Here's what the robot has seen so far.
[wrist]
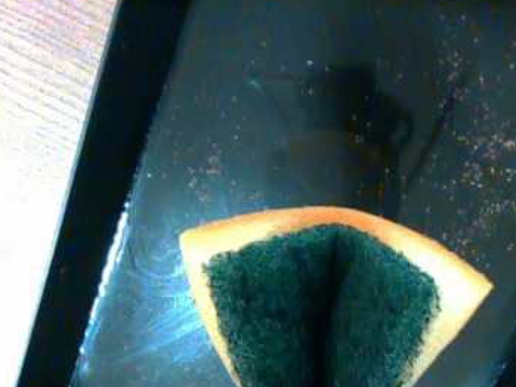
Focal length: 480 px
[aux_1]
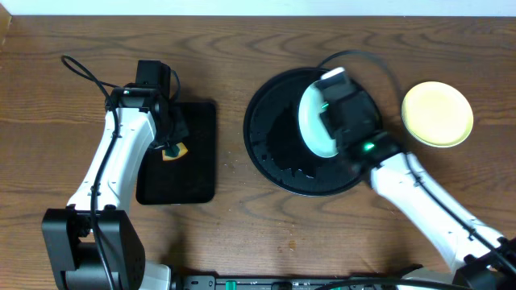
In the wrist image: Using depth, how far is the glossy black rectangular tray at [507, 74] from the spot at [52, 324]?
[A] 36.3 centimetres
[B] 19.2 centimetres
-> [B] 19.2 centimetres
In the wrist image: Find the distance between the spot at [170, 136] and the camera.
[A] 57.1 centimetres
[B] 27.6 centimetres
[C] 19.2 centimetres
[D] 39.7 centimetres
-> [C] 19.2 centimetres
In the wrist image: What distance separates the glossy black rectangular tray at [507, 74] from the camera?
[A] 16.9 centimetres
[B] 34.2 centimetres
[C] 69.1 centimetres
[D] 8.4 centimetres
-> [A] 16.9 centimetres
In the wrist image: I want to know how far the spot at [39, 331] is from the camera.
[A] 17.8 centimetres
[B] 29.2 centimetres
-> [A] 17.8 centimetres
